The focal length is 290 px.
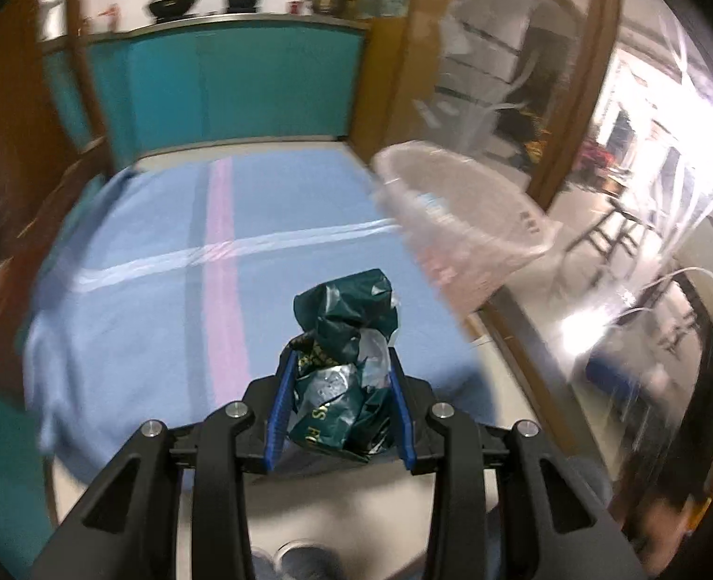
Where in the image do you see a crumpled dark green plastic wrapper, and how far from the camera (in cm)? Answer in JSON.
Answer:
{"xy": [345, 358], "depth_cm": 10.6}

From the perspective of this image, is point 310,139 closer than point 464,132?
No

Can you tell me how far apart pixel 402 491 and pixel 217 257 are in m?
0.57

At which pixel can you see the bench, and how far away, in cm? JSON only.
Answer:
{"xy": [162, 264], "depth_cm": 24.8}

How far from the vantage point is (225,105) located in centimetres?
120.9

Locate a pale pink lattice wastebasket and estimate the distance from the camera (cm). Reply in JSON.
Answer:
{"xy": [463, 227], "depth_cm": 29.0}

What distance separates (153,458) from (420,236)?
330 mm

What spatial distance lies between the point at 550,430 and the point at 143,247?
1.00 meters

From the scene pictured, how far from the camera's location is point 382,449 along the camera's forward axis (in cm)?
9.8

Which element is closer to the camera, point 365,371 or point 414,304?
point 365,371

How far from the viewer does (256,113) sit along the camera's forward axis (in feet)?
4.34

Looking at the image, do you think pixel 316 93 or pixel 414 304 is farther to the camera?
pixel 316 93

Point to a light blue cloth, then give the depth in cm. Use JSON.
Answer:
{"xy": [139, 311], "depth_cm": 20.8}

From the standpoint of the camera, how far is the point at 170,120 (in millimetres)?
1126

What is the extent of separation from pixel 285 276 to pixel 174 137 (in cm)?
157.6

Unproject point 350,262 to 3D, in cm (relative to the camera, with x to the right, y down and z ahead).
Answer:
(-0.6, -2.9, 29.4)

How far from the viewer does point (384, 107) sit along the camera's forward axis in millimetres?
1217

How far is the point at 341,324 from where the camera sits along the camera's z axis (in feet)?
0.36

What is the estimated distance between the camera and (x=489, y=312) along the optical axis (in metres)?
0.85

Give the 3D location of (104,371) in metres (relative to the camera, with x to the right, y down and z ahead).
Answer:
(-0.206, 0.069, 0.163)

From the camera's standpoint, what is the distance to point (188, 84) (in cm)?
102.3
